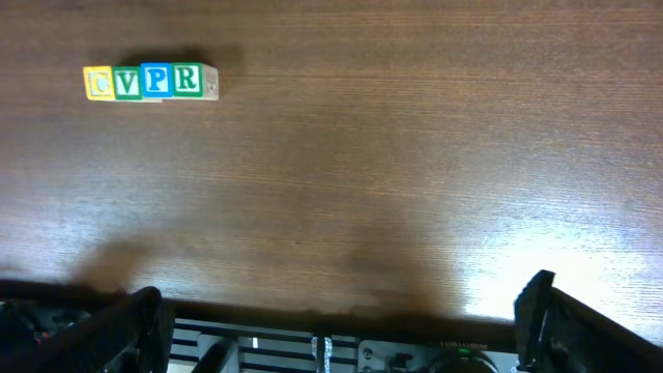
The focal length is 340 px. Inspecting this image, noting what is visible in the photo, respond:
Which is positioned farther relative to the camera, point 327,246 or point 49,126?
point 49,126

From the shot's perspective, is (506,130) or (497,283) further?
(497,283)

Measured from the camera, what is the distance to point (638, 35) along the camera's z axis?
10.66 inches

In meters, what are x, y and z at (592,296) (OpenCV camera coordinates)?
(0.247, 0.105, 0.312)

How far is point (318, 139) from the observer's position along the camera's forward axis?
0.327m

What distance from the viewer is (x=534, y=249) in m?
0.313

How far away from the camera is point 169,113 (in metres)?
0.348

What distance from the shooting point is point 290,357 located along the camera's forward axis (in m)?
0.367

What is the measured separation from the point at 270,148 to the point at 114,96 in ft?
0.516

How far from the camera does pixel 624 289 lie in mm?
307

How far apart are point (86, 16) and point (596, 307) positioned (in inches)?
22.86

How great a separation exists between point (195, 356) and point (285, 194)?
0.223 meters

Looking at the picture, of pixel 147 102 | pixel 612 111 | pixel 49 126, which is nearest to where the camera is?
pixel 612 111

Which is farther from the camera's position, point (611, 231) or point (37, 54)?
point (37, 54)

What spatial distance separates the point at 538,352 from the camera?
0.276ft

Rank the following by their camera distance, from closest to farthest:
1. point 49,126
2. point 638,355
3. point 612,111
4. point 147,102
point 638,355
point 612,111
point 147,102
point 49,126

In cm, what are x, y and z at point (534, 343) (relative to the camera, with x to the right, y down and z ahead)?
(5.3, 4.1, 8.6)

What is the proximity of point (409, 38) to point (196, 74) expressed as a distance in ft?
0.637

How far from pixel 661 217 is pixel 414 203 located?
211mm

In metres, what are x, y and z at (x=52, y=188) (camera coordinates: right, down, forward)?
(-0.322, 0.003, 0.387)

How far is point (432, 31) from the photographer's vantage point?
0.967ft

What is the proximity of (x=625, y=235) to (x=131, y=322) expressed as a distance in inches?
15.08

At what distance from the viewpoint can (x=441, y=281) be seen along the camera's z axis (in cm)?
33.3
